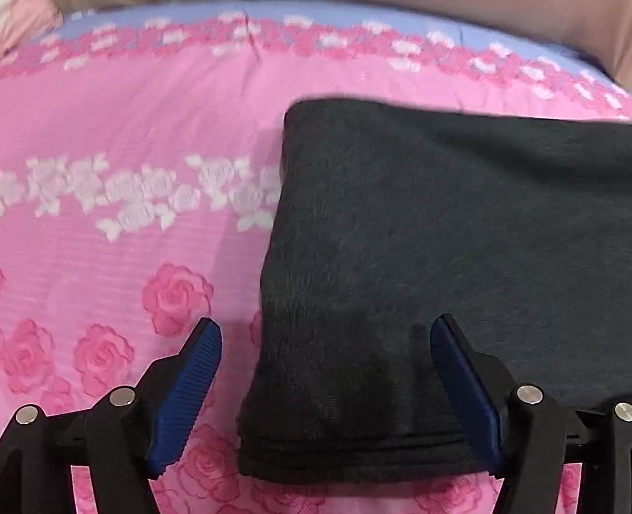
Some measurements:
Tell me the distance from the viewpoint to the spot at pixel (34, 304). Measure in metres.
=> Approximately 0.154 metres.
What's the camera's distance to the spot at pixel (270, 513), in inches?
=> Approximately 4.6 inches.
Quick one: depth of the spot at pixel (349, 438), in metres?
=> Depth: 0.116 metres.
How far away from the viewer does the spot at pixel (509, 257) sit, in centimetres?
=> Looks like 15.9 centimetres.
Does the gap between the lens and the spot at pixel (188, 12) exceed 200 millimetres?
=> yes
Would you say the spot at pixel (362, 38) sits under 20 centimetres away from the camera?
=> no
